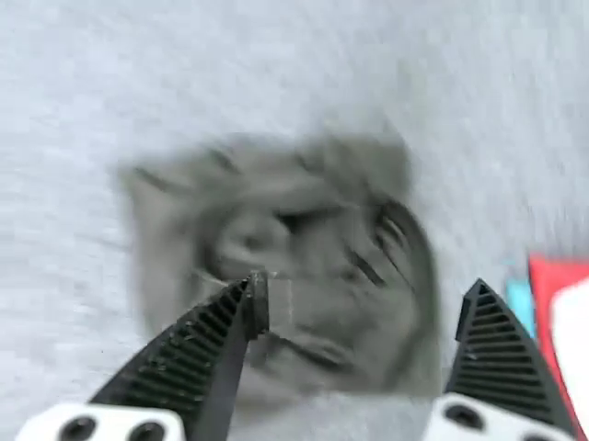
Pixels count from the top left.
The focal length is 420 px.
pixel column 385, row 126 depth from viewpoint - 29 cm
measured depth of pixel column 77, row 29 - 25 cm
pixel column 364, row 245 depth from viewpoint - 28 cm
depth to pixel column 232, row 25 - 27 cm
closer one (pixel column 509, row 208, pixel column 121, row 424) - pixel column 121, row 424
Distance (pixel column 232, row 25, pixel column 364, row 245) - 17 cm
pixel column 311, row 146 depth value - 28 cm
